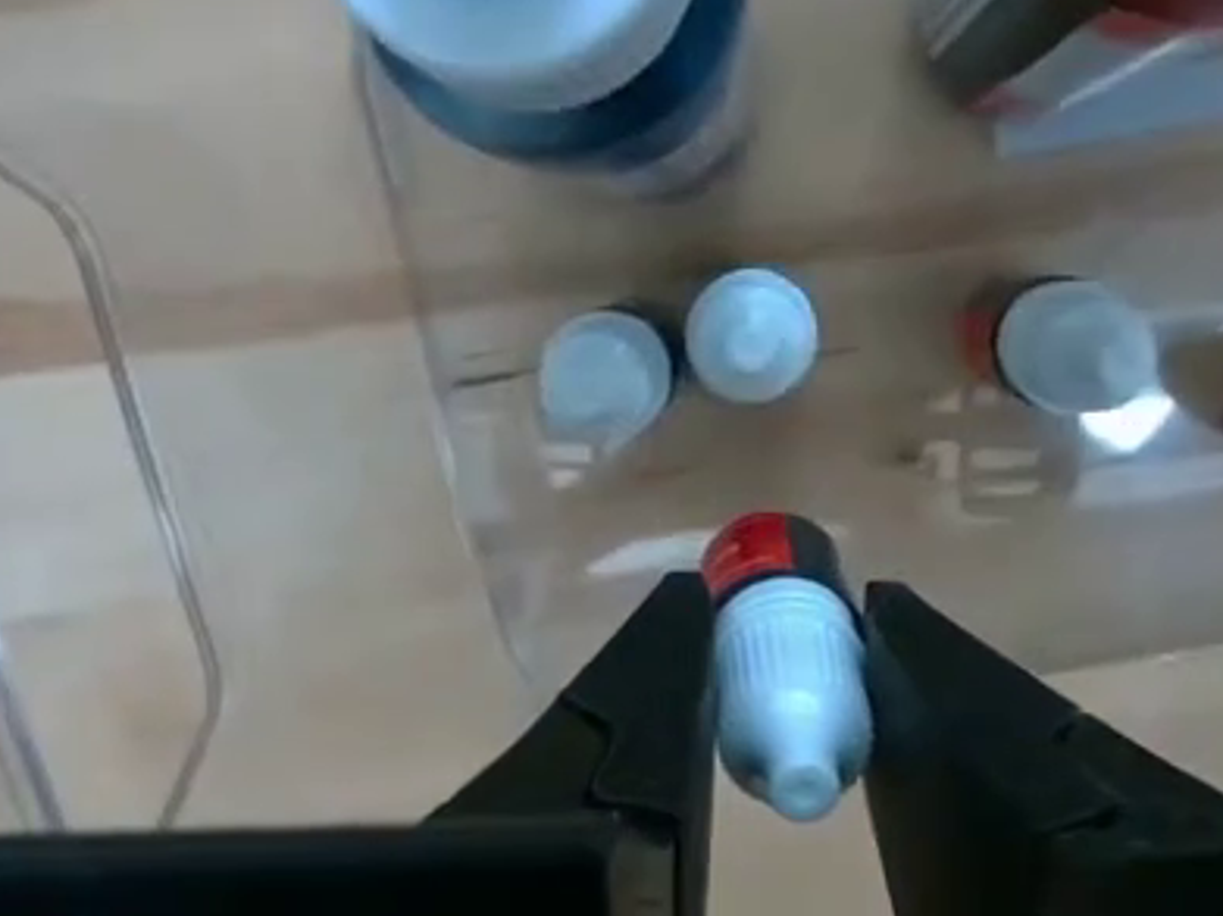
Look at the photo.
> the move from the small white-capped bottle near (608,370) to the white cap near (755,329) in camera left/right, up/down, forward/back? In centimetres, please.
right 1.9, up 0.5 and back 0.2
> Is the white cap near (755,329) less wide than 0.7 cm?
No
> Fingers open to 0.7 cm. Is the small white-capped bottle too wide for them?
Yes
